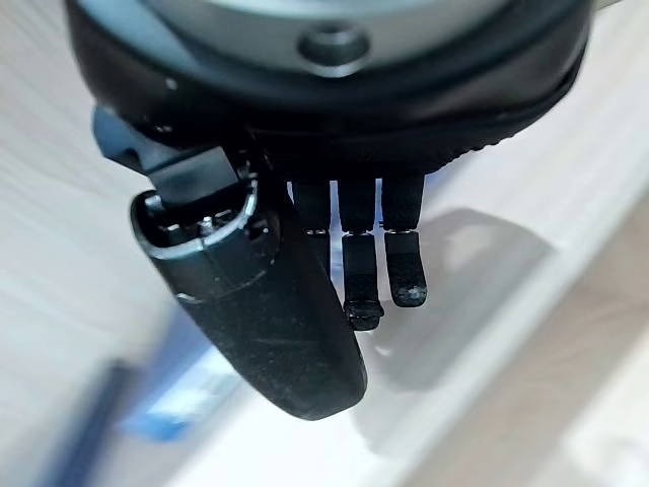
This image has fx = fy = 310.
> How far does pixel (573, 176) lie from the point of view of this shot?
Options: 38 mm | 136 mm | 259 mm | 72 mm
136 mm
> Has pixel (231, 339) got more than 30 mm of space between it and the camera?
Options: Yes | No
Yes
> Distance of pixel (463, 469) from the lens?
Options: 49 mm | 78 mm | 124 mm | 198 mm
124 mm
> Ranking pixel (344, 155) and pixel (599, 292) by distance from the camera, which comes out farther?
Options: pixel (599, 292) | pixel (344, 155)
pixel (599, 292)
